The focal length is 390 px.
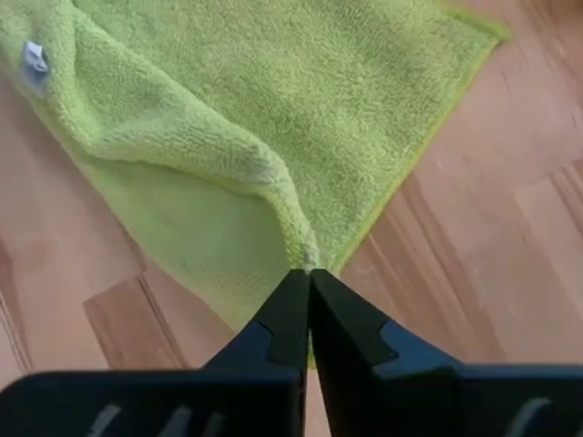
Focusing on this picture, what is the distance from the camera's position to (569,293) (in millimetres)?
180

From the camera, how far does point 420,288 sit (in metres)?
0.186

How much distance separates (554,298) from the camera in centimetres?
18.0

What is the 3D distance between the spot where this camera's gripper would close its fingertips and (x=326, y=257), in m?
0.081

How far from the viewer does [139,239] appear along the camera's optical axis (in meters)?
0.198

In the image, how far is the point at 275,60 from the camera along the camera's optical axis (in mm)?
196

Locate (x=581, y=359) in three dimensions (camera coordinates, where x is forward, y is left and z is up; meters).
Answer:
(0.178, -0.128, -0.063)

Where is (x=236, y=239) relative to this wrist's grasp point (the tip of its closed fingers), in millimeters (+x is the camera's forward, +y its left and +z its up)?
(78, 32, 9)

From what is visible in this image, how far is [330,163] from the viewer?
0.192m

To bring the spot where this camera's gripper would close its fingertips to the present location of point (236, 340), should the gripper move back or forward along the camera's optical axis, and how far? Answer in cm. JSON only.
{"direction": "back", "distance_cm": 4.3}

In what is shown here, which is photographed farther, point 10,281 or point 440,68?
point 10,281

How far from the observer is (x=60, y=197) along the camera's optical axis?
208 mm

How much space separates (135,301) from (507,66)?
0.215 metres

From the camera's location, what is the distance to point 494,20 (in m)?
0.187

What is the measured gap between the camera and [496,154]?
185mm

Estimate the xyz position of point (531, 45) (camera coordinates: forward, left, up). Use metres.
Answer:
(0.185, -0.110, 0.080)

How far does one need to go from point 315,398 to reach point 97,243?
0.450 feet

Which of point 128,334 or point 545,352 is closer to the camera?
point 545,352

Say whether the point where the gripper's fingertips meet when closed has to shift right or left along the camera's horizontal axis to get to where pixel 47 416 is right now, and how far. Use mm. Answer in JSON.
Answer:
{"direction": "left", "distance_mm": 28}

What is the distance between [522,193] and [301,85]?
11.5 centimetres

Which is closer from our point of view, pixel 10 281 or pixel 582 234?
pixel 582 234

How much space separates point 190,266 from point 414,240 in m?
0.109

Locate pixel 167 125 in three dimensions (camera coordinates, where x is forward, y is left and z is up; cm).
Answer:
(18.7, 6.0, 4.5)

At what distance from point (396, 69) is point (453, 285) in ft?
0.347

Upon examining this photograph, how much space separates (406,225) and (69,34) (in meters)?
0.196
